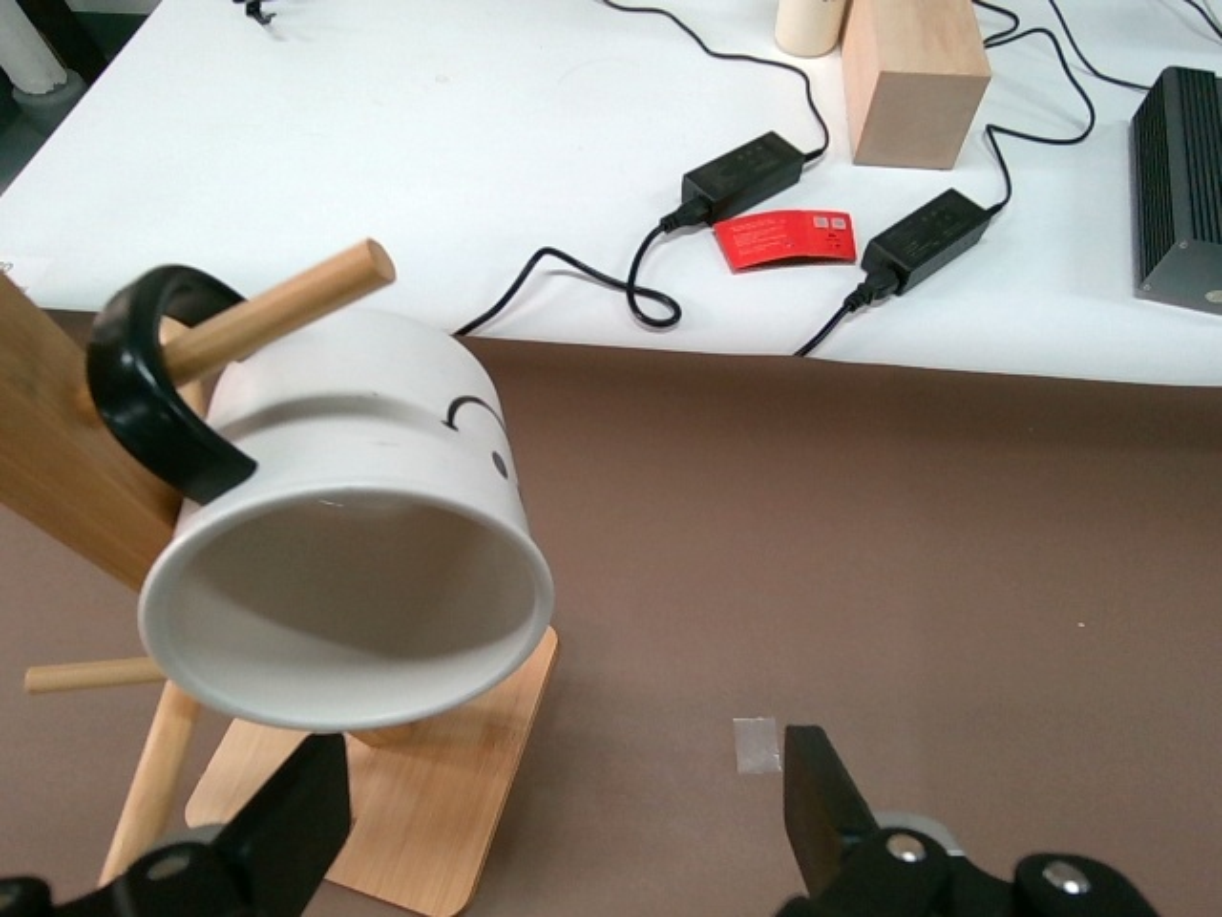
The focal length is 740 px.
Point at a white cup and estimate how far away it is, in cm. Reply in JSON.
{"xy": [363, 587], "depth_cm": 23.3}
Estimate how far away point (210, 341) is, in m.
0.154
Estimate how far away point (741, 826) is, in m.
0.391
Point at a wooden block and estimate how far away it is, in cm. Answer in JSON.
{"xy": [913, 58], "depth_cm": 62.2}
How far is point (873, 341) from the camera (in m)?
0.578
